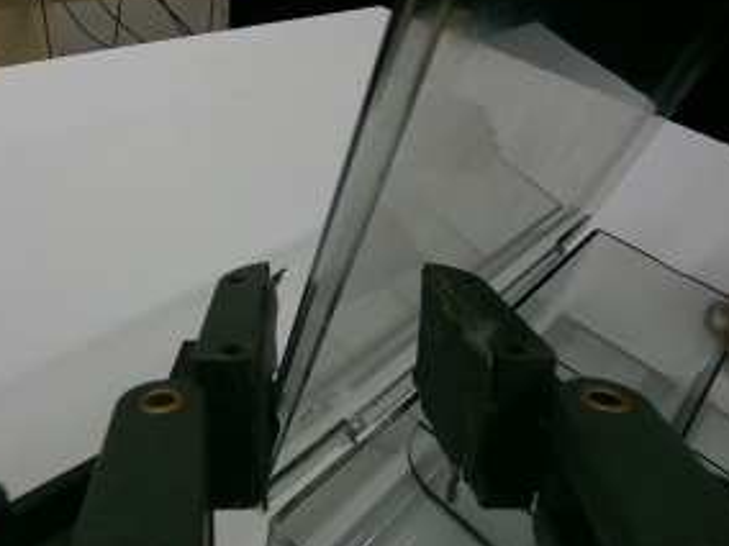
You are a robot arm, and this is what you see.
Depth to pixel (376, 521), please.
roughly 16.6 cm

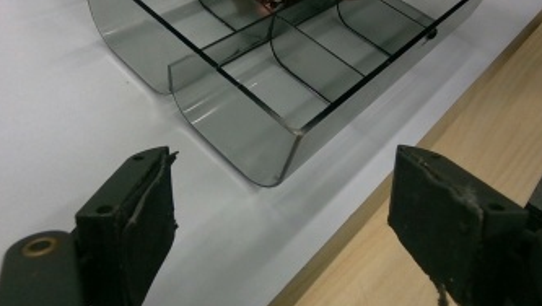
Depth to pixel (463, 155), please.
roughly 19.9 cm

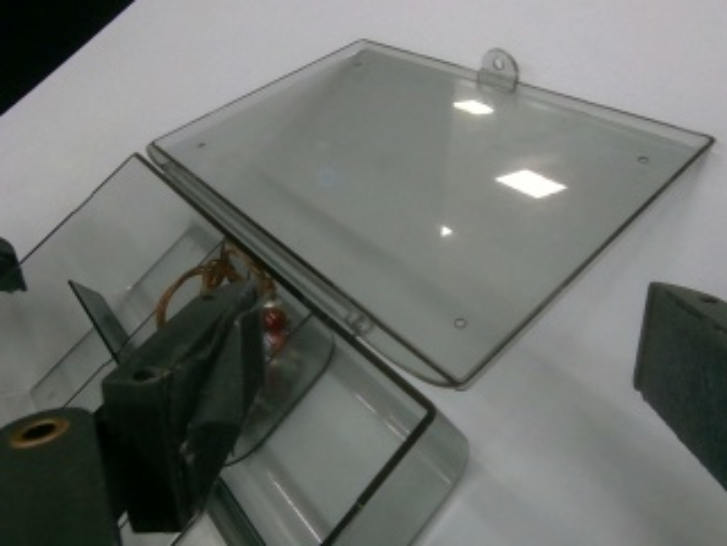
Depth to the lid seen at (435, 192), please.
roughly 19.5 cm

